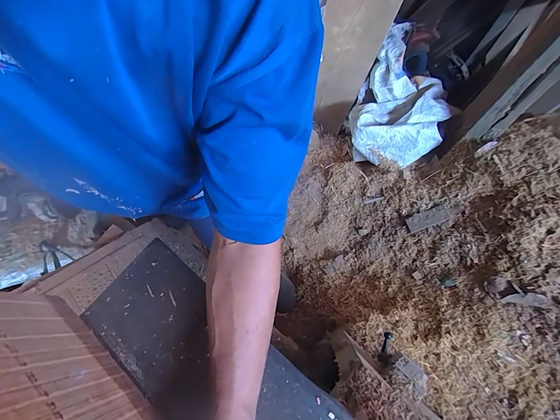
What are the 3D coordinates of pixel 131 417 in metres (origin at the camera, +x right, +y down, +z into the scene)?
(-0.163, 0.228, 0.313)

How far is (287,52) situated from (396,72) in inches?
41.20

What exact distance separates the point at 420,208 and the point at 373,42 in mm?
667

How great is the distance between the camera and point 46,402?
0.257 metres

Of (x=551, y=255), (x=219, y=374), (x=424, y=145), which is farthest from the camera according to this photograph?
(x=424, y=145)

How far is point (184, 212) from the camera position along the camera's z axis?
56.5cm

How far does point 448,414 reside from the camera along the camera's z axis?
65.4 cm

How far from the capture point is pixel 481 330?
28.76 inches

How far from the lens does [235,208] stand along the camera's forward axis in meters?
0.266

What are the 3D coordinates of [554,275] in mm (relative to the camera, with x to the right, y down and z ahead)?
(680, 162, 706)

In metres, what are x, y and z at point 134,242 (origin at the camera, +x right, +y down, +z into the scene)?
(-0.396, 0.089, 0.776)

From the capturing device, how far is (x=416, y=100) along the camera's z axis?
1.054m

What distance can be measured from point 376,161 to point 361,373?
783 millimetres

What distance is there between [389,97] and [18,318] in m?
1.205

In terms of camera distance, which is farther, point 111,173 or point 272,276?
point 111,173

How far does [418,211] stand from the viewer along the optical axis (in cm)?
95.4

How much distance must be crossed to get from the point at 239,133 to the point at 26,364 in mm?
301

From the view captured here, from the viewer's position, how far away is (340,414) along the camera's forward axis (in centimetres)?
34.1

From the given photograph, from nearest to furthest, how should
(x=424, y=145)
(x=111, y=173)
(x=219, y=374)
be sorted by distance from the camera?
(x=219, y=374), (x=111, y=173), (x=424, y=145)

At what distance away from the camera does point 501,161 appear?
0.850 meters

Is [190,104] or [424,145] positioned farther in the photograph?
[424,145]

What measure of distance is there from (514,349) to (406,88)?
2.978ft

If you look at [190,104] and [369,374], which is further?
[369,374]
